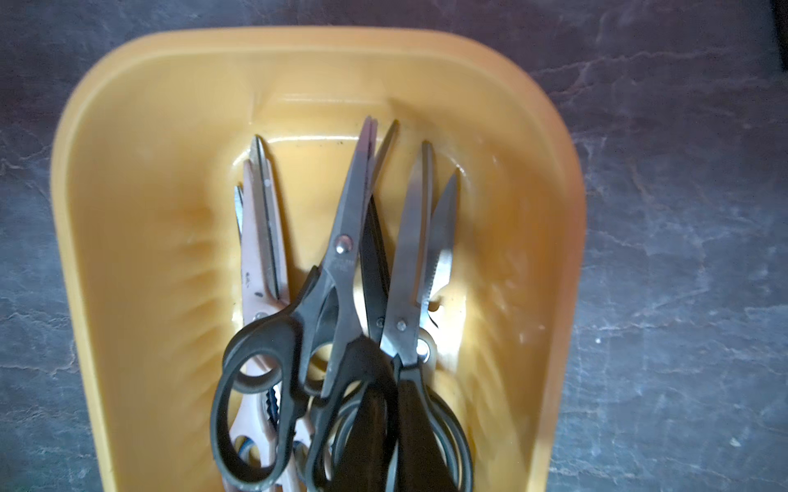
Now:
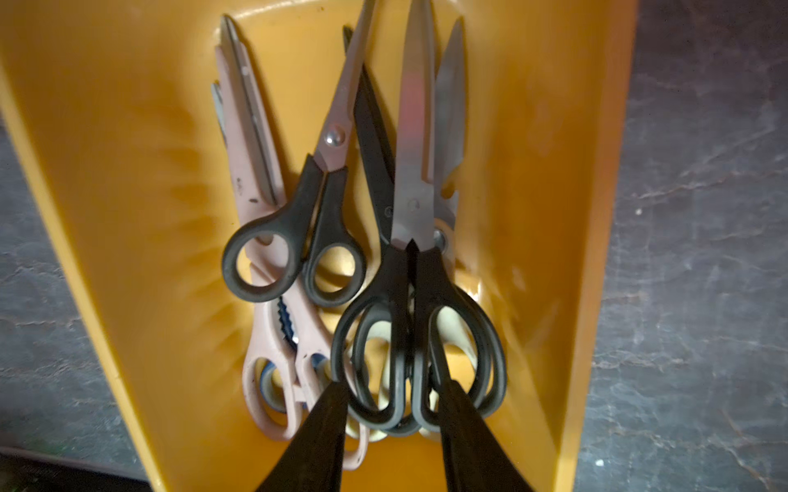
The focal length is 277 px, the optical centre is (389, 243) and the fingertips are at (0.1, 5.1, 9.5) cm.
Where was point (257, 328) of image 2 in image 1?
[244, 408]
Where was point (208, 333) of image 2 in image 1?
[196, 412]
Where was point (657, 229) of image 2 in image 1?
[613, 358]
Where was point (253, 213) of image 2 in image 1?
[257, 306]
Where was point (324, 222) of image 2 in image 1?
[321, 328]
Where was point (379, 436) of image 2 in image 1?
out of view
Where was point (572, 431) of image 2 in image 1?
out of view
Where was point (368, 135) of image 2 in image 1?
[368, 246]
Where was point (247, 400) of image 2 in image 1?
[223, 480]
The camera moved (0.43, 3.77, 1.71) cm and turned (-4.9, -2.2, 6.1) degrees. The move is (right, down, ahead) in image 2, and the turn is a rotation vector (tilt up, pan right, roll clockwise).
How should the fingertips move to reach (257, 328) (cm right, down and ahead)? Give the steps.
Match in image 1: (244, 408)
Lens distortion: small, but non-square pixels can throw off triangulation
Depth ≈ 14.5 cm
Right of the camera ≈ -6.9 cm
Down from the camera ≈ 4.2 cm
From the fingertips = (right, down, depth) − fingertips = (-6.9, 4.2, 14.5) − (0.1, 5.1, 9.5) = (-7.0, -0.9, 5.0) cm
Between the fingers? no
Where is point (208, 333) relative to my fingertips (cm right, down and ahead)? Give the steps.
Match in image 1: (196, 412)
Lens distortion: small, but non-square pixels can throw off triangulation
Depth ≈ 13.7 cm
Right of the camera ≈ -9.0 cm
Down from the camera ≈ 4.2 cm
From the fingertips = (right, down, depth) − fingertips = (-9.0, 4.2, 13.7) − (0.1, 5.1, 9.5) = (-9.1, -0.9, 4.2) cm
Between the fingers? no
